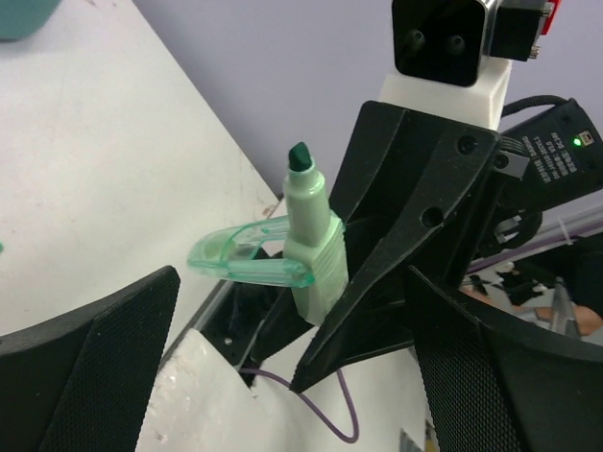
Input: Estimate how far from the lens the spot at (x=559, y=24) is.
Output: It's 52.1 centimetres away.
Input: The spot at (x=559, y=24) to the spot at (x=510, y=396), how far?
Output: Estimated: 63.8 centimetres.
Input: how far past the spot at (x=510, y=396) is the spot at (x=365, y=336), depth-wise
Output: The gap is 8.5 centimetres.
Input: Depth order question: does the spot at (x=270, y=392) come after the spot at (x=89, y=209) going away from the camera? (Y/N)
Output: Y
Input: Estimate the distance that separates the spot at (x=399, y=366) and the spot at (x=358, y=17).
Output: That's roughly 74.2 centimetres.
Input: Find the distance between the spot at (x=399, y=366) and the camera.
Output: 88.5 centimetres from the camera.
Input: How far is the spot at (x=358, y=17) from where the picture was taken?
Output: Maybe 59.8 centimetres.
